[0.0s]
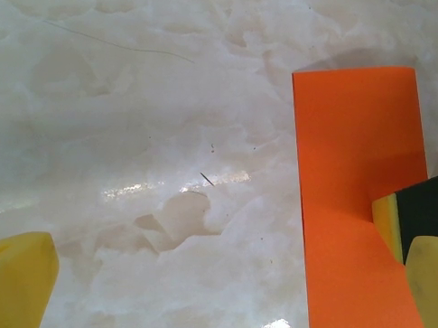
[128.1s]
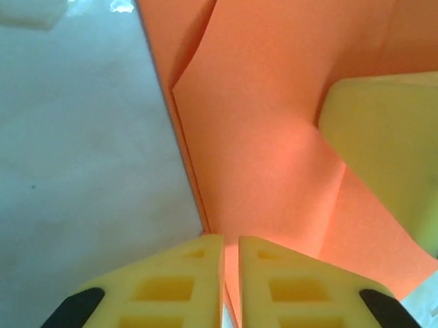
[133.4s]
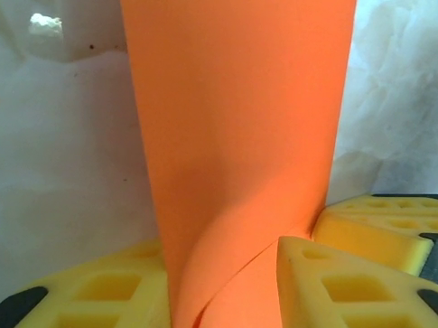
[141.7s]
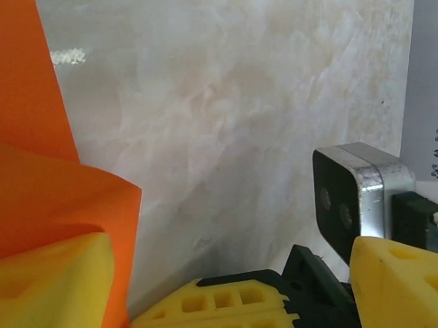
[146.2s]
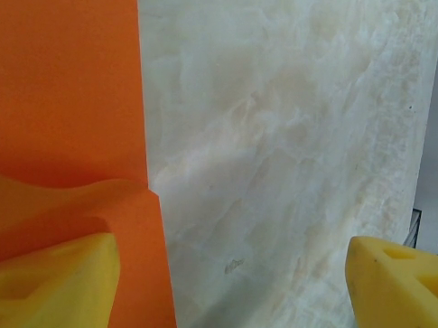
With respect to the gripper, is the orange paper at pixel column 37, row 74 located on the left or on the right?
Left, judging by the image.
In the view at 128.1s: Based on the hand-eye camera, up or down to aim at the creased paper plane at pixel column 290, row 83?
Move the hand up.
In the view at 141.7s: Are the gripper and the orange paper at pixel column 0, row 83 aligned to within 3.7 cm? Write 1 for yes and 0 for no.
0
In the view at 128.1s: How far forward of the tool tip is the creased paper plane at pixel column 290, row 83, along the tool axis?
Approximately 2.3 cm.
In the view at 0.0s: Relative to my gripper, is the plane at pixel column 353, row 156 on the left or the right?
The answer is right.
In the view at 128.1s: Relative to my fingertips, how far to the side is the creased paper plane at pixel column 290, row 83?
Roughly 1.5 cm to the right.
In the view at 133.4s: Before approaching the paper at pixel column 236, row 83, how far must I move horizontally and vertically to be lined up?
Roughly 0.1 cm to the right and 4.0 cm up.
